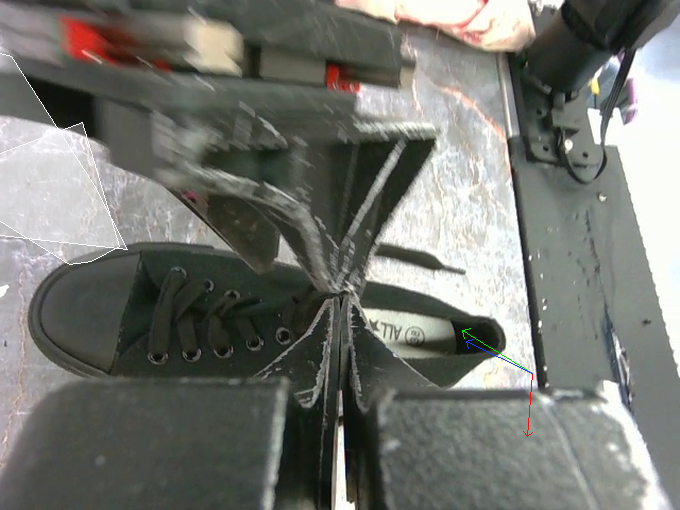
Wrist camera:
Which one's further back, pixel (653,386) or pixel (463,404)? pixel (653,386)
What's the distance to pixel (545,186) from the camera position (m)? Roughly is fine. 0.36
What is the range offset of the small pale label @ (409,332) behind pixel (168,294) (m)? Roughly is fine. 0.05
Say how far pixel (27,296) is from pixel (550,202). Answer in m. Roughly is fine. 0.39
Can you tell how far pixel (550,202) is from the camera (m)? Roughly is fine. 0.35
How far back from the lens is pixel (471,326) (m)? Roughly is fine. 0.23
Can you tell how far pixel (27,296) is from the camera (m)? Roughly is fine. 0.25
